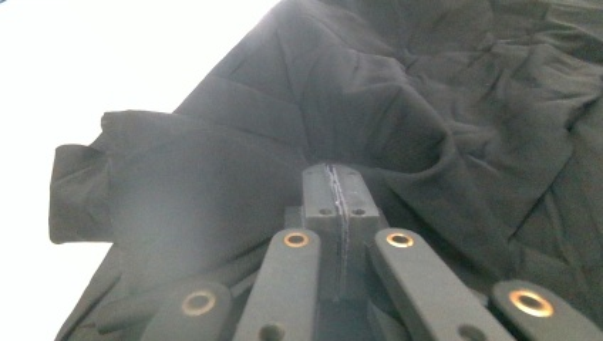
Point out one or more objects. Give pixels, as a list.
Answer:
- cloth (440, 121)

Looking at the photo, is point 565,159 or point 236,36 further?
point 236,36

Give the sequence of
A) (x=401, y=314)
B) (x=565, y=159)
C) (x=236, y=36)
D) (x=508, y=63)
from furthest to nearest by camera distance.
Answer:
(x=236, y=36) → (x=508, y=63) → (x=565, y=159) → (x=401, y=314)

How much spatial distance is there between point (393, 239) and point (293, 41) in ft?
0.465

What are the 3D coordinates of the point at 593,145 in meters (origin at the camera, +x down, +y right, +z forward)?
(-0.010, 0.124, 0.130)

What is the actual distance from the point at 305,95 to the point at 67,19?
9.32 inches

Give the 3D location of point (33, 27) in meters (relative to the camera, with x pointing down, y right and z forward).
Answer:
(-0.120, -0.225, 0.259)

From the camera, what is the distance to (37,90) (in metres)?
0.213

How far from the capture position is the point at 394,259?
0.219 ft

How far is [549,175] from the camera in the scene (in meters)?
0.123

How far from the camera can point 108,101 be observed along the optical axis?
0.649 feet

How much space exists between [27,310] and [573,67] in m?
0.285

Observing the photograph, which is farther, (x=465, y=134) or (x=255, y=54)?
(x=255, y=54)

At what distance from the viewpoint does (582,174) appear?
126 millimetres

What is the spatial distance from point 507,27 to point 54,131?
0.281m

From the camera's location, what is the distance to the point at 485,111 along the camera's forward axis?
0.505ft

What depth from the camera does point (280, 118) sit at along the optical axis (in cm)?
17.0

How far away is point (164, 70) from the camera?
0.679ft
